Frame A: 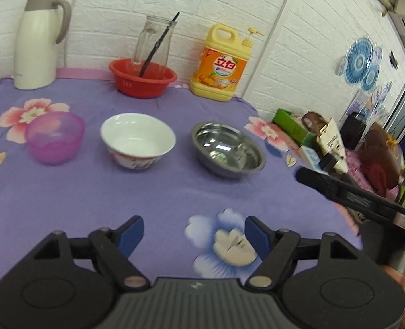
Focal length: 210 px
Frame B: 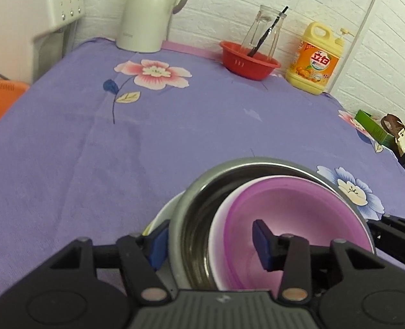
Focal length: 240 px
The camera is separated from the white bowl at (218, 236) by 11.9 centimeters.
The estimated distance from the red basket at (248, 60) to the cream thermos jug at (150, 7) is 28.7 centimeters.
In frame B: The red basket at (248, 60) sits 56.5 centimeters from the camera.
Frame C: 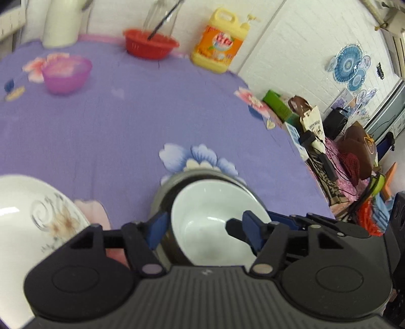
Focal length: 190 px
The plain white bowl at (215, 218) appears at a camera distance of 19.6 centimeters.
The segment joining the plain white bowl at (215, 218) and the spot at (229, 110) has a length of 32.3 centimeters.
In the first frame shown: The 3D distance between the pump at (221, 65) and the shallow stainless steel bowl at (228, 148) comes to 30.8 centimeters.
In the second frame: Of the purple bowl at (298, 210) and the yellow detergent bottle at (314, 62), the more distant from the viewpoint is the yellow detergent bottle.
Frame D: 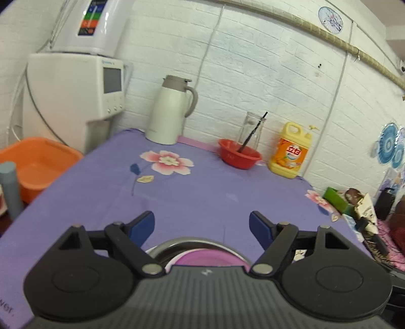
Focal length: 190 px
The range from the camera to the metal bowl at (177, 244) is 20.4 centimeters.
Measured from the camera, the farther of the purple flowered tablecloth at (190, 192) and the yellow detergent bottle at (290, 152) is the yellow detergent bottle.
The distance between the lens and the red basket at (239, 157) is 66.5 centimeters.
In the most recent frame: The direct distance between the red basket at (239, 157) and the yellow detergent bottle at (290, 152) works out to 25.6 centimeters.
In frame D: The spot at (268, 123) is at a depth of 81.3 centimeters.
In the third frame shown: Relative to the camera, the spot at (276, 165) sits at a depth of 38.6 centimeters.
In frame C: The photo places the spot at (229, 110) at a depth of 45.0 centimeters.
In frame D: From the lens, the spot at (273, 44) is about 66.2 centimeters away.
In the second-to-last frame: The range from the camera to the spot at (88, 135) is 22.1 centimeters.
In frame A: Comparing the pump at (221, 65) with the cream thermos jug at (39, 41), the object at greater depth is the pump.
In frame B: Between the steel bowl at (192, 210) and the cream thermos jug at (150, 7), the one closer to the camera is the steel bowl.
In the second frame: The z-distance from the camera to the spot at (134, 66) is 46.2 centimeters.
